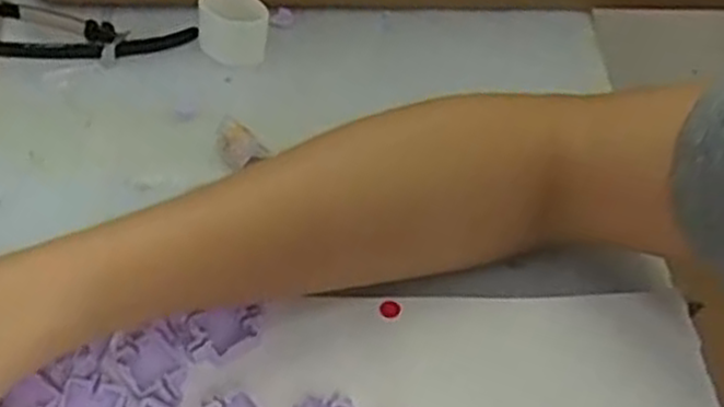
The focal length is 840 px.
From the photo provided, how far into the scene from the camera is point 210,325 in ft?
0.955

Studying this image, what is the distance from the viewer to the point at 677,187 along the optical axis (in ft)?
0.884

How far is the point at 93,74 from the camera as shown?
0.390 meters

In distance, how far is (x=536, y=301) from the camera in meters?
0.320

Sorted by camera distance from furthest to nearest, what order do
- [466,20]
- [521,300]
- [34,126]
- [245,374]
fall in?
[466,20], [34,126], [521,300], [245,374]

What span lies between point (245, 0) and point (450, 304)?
0.182m

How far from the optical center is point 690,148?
0.886ft

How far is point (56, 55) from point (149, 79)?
0.149 ft

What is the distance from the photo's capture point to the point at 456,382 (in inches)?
11.80

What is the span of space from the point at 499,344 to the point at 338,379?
0.200 feet

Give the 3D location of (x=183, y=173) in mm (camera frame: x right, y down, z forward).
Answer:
(-76, -12, 353)

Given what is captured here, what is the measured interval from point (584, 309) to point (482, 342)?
41 millimetres

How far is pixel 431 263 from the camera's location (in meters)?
0.310

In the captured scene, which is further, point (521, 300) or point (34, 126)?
point (34, 126)

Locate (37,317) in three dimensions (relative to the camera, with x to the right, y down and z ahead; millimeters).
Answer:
(-89, 31, 223)

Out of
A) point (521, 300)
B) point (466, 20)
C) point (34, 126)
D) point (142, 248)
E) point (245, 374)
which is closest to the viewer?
point (142, 248)

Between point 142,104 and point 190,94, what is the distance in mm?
23

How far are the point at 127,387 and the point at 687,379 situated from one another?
191 millimetres

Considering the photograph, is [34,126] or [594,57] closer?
[34,126]

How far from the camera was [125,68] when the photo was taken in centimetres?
39.3

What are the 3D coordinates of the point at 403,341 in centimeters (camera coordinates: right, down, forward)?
(1.5, 5.1, 30.9)

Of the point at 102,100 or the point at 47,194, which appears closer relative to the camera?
the point at 47,194

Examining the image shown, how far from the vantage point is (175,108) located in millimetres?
383
